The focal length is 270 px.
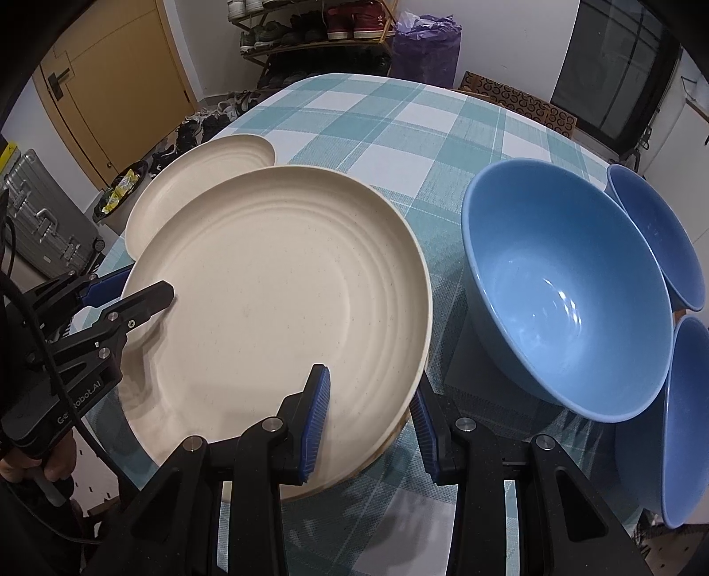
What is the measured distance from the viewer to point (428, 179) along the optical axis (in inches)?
9.96

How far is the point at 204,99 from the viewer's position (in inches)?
51.60

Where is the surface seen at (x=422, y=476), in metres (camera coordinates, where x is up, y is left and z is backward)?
(-0.108, -0.035, -0.147)

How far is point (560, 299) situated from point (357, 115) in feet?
1.12

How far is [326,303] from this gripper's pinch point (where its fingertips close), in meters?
0.05

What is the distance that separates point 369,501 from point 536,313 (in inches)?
7.05

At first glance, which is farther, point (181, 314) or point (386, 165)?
point (386, 165)

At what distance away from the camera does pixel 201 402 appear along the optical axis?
129 mm

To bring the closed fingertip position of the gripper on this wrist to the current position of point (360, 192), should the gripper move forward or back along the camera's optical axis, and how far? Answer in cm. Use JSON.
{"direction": "forward", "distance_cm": 2.0}

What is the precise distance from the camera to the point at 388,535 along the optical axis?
0.13 m

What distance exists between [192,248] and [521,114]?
3.869ft

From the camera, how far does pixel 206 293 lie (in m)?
0.15

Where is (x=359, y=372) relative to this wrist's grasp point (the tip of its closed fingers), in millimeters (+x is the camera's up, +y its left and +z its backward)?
(4, 5, -1)

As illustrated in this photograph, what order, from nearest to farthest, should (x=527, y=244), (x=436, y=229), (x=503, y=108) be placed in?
(x=527, y=244) < (x=436, y=229) < (x=503, y=108)

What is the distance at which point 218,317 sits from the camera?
0.15 metres

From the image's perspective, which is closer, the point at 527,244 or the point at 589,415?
the point at 589,415

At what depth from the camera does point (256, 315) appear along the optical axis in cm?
14.5

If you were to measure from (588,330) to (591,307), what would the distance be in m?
0.02

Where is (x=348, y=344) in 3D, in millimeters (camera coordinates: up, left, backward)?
(-19, 9, -137)

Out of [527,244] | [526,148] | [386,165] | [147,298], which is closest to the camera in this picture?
[147,298]

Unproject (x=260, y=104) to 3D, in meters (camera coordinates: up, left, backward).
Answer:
(0.357, 0.188, -0.356)

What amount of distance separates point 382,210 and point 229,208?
0.357 feet

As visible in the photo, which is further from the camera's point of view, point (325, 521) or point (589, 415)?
point (325, 521)

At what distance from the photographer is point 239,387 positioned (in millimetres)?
133

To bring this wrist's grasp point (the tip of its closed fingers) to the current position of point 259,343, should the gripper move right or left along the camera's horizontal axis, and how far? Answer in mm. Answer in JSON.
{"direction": "left", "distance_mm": 60}

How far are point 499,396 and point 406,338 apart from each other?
0.326 feet

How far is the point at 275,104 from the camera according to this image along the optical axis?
1.149ft
